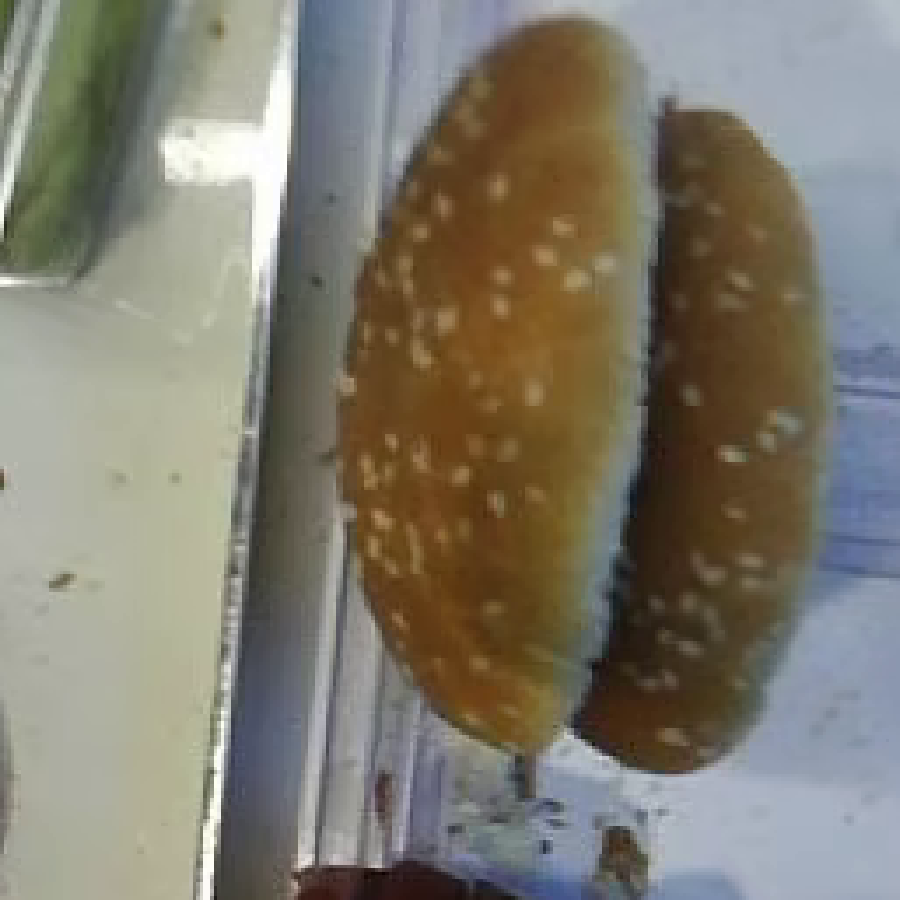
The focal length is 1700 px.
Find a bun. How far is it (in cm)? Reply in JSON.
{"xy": [492, 386], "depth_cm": 19.2}
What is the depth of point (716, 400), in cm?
19.6
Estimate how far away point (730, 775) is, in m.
0.285
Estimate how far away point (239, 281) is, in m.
0.293
